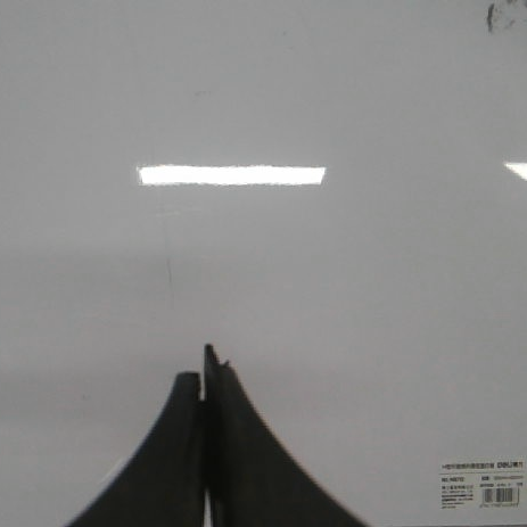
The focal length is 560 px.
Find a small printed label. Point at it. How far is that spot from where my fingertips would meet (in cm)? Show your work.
Where the fingertips would meet: at (212, 413), depth ≈ 11.7 cm
Small printed label: at (476, 484), depth ≈ 32.4 cm
Ahead = object depth - fingertip depth = 32.4 - 11.7 = 20.7 cm
Right of the fingertips ≈ 15.6 cm
Down from the fingertips ≈ 9.6 cm
Distance = √(ahead² + right² + down²) = √(20.7² + 15.6² + 9.6²) = 27.6 cm
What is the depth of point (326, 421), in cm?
32.0
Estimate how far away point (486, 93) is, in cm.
30.4
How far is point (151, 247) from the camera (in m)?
0.31
